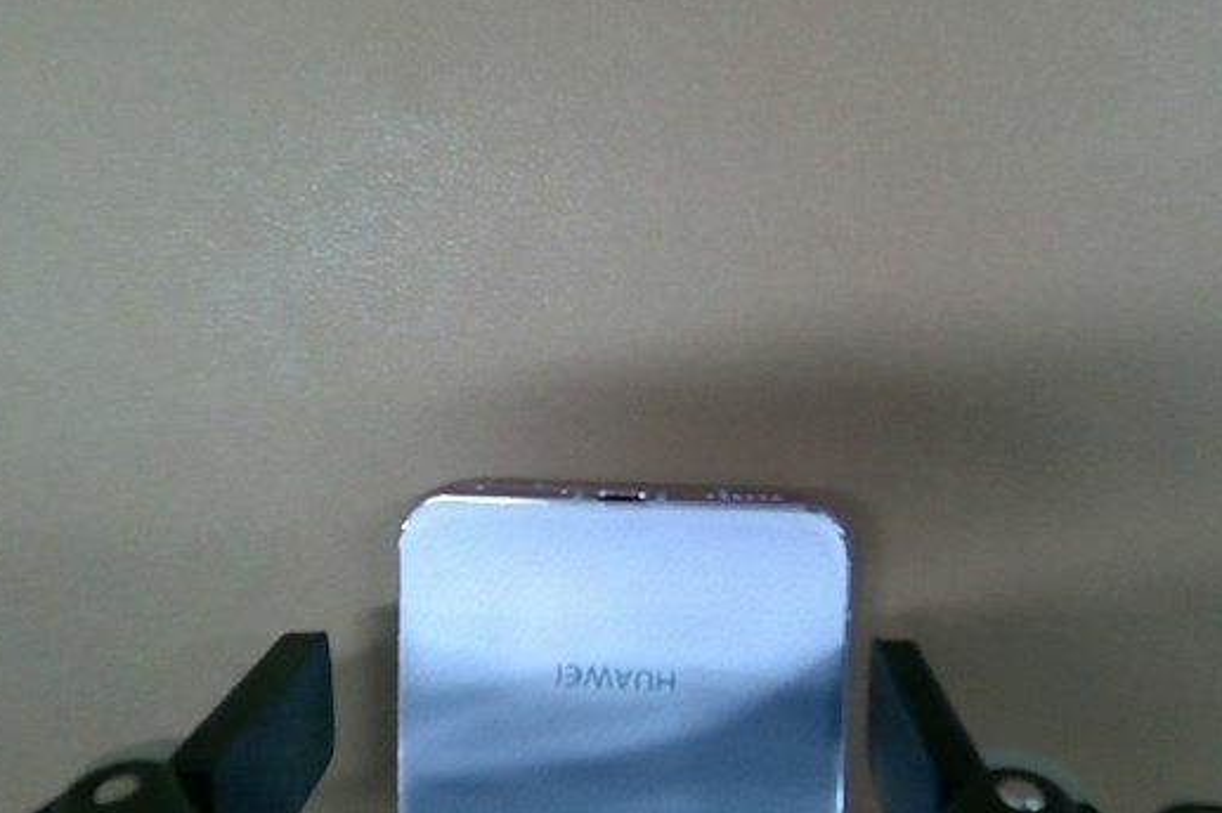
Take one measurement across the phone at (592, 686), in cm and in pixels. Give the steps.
Physical size ≈ 7.4 cm
Opposite edges: (400, 686), (845, 686)
Size in the image = 845 - 400 = 445 px
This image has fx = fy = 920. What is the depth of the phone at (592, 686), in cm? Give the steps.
Depth = focal length × physical size / size in the image = 920 × 7.4 / 445 = 15.3 cm
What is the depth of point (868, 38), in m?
0.17
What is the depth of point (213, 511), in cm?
16.9
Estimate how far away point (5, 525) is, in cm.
17.0
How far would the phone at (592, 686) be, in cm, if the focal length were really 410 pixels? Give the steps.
Depth = focal length × physical size / size in the image = 410 × 7.4 / 445 = 6.8 cm
